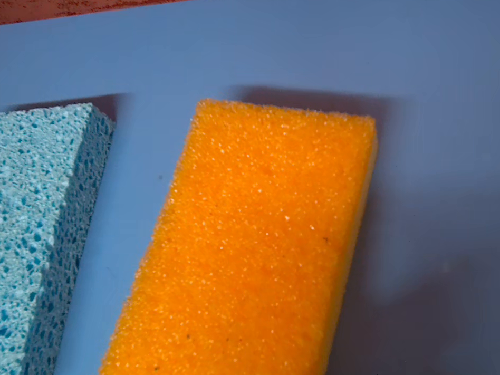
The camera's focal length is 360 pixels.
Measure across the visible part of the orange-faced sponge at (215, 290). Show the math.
Real size ≈ 6.8 cm
Endpoints: (137, 274), (337, 317)
Size in the image = √((337 - 137)² + (317 - 274)²) = 205 px
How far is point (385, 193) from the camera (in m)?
0.132
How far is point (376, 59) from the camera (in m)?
0.151
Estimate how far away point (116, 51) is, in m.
0.191
